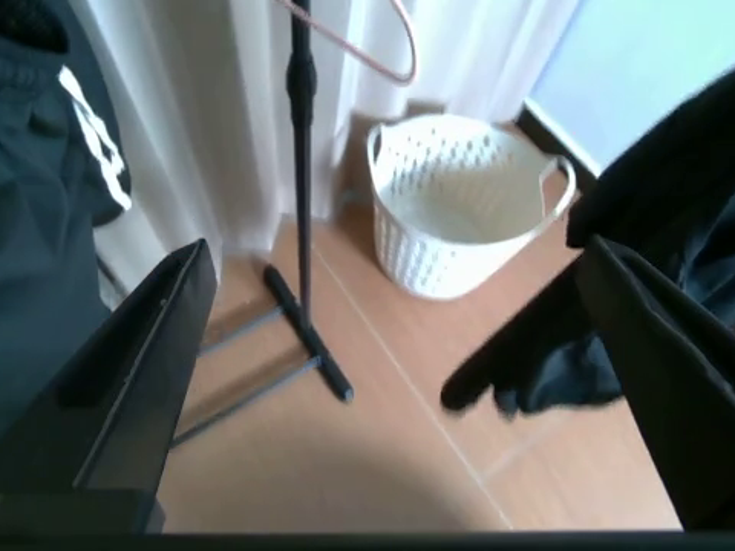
### Which is nearer to us in this shot, the spot at (702, 48) or the spot at (75, 325)?
The spot at (75, 325).

### Is the spot at (538, 429) located more distant from the camera compared to the spot at (189, 46)? Reply YES or NO.
YES.

### Taking 0.71 metres as the threshold, is the spot at (277, 129) beyond it from the camera? Reply YES or NO.
YES.

### the depth at the spot at (628, 130)? Roughly is fine.
1.35 metres.

